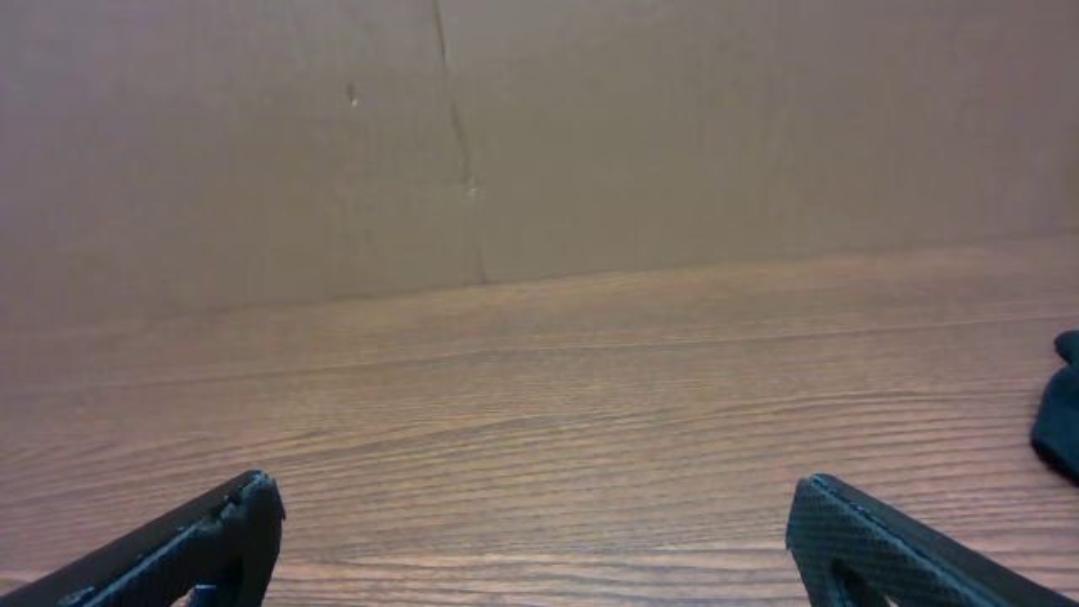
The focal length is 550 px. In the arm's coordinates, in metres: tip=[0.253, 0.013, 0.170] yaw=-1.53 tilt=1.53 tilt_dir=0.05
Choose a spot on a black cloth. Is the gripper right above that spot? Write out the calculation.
Black cloth: pixel (1054, 432)
Spot straight below the gripper: below the picture
Gap right in the picture ≈ 0.288 m
Gap up in the picture ≈ 0.185 m
Picture right, in the arm's axes = (cos(yaw), sin(yaw)) = (cos(-1.53), sin(-1.53)) = (0.041, -0.999)
Picture up, in the arm's axes = (-sin(yaw), cos(yaw)) = (0.999, 0.041)
Move = gap right · picture right + gap up · picture up = 0.288 · (0.041, -0.999) + 0.185 · (0.999, 0.041) = (0.197, -0.280) m
Target = tip + move = (0.253, 0.013) + (0.197, -0.280) = (0.450, -0.267) m
Length of the move = √(0.197² + (-0.280)²) = 0.342 m
Lined up (within 0.02 m)? 0.342 ≥ 0.02, so no
